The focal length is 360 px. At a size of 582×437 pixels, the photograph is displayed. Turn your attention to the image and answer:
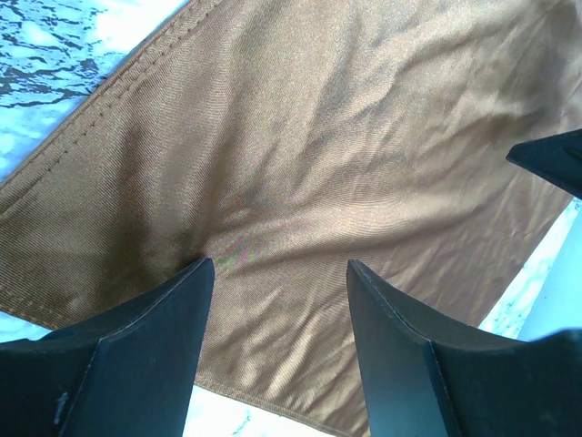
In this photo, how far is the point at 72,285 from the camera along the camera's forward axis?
12.1 centimetres

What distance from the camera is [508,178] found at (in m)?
0.327

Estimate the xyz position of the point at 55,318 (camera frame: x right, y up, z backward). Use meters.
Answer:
(-0.082, -0.033, -0.122)

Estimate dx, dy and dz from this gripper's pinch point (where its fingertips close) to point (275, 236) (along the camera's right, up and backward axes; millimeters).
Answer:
(-2, 12, -23)

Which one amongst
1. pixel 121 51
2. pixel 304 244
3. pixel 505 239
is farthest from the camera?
pixel 505 239

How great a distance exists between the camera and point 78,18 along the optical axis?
94 mm

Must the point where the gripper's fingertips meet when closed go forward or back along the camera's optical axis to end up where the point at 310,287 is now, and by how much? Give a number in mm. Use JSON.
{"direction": "forward", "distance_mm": 56}

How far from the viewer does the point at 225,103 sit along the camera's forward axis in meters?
0.129

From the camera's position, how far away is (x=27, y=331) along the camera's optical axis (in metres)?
0.118

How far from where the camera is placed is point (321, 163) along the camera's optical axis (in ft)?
0.562

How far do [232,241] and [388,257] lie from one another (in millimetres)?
131

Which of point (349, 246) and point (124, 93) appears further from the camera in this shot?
point (349, 246)

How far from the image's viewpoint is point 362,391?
31.2cm

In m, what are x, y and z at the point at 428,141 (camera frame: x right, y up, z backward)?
(0.084, 0.051, -0.221)

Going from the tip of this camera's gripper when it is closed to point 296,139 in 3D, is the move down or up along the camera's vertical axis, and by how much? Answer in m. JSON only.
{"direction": "up", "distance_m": 0.055}

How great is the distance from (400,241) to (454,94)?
3.94 inches

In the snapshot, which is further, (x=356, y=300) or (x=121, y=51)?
(x=356, y=300)

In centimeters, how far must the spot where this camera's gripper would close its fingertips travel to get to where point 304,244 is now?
4.1

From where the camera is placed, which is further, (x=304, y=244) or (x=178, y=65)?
(x=304, y=244)

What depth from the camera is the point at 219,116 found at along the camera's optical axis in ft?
0.427

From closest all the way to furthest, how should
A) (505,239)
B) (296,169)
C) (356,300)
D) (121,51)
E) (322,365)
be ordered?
(121,51), (356,300), (296,169), (322,365), (505,239)

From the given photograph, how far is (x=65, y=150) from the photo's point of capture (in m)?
0.105

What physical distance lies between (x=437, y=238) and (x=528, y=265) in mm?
316

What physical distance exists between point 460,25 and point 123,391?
0.746ft

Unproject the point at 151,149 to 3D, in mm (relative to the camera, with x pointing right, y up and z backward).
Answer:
(-48, 25, -120)

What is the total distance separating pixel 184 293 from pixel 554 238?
1.981 ft
